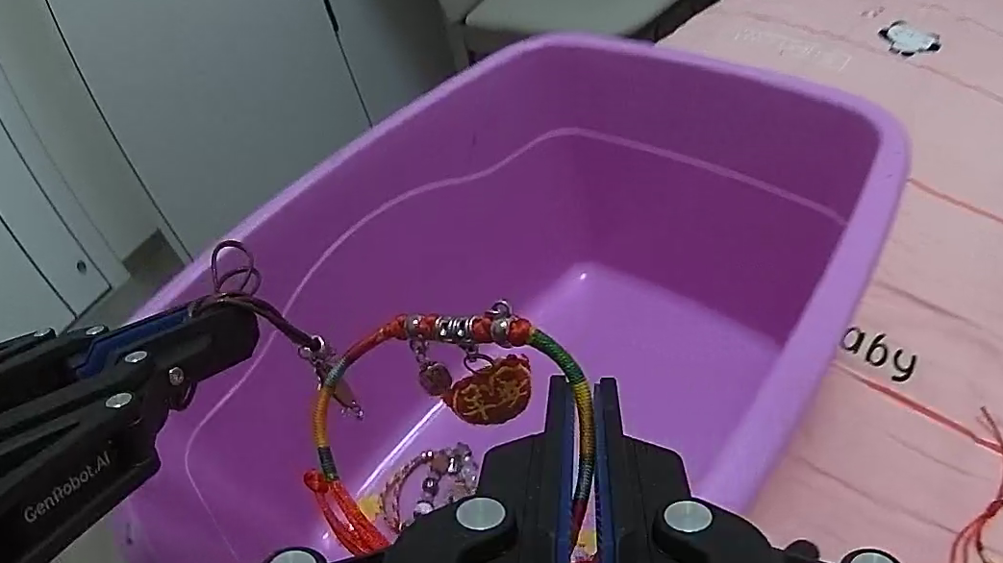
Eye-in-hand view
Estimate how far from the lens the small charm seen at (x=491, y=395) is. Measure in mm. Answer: Approximately 133 mm.
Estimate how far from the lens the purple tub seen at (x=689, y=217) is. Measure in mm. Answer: Approximately 375 mm.
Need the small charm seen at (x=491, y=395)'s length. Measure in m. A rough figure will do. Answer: Around 0.02 m, longest side.
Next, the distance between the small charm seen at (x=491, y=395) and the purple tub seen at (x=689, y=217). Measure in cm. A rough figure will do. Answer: Around 27 cm.
